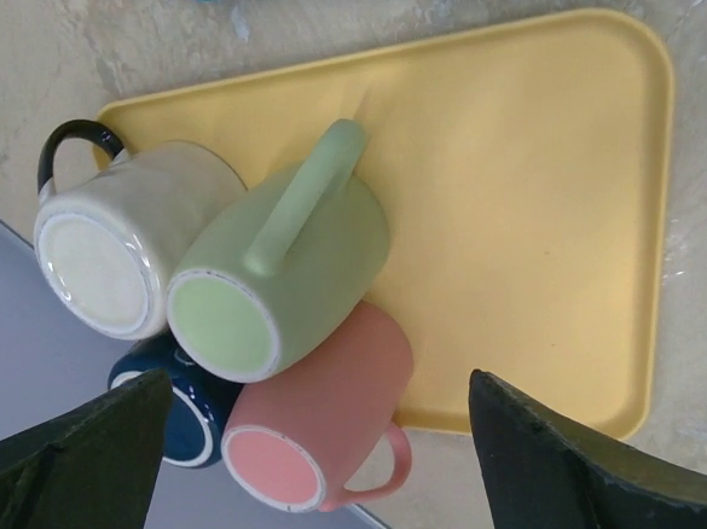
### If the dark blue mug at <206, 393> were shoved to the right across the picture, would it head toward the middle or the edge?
the middle

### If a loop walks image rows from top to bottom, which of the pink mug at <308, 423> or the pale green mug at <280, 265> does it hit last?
the pink mug

